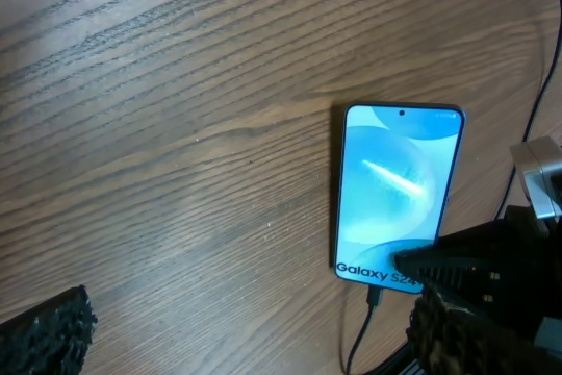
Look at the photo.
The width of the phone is 75 mm.
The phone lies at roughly 230 mm from the camera.
